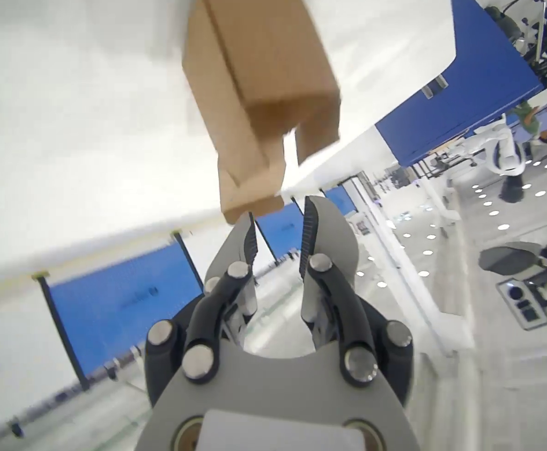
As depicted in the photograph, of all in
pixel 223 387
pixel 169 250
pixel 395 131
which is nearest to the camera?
pixel 223 387

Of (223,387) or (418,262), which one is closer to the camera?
(223,387)

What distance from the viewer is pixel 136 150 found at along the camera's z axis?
9.46 inches

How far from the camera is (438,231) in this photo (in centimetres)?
593.6

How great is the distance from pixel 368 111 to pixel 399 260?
4.806 metres

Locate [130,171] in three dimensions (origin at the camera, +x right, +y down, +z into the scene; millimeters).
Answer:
(-180, -69, 270)

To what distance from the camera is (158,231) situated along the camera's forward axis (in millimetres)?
2810

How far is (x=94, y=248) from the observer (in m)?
2.347

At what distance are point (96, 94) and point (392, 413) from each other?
24.4 cm

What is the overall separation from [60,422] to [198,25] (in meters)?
5.371

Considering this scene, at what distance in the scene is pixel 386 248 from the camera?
15.737 ft

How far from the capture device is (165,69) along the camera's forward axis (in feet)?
0.550

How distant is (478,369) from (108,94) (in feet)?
17.221

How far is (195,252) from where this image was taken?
3.409 metres

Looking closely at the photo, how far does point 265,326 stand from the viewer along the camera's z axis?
476.2cm

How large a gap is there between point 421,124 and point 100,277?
3340mm

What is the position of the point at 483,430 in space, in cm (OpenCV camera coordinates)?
(283.0, 279.7, 269.8)

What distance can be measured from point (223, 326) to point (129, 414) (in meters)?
5.283

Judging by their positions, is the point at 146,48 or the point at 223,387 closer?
the point at 223,387

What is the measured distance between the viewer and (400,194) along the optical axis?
19.905ft

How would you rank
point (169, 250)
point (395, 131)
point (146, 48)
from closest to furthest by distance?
1. point (146, 48)
2. point (395, 131)
3. point (169, 250)

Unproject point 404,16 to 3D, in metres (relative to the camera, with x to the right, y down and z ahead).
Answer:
(0.158, -0.251, 0.233)

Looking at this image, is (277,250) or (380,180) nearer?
(277,250)
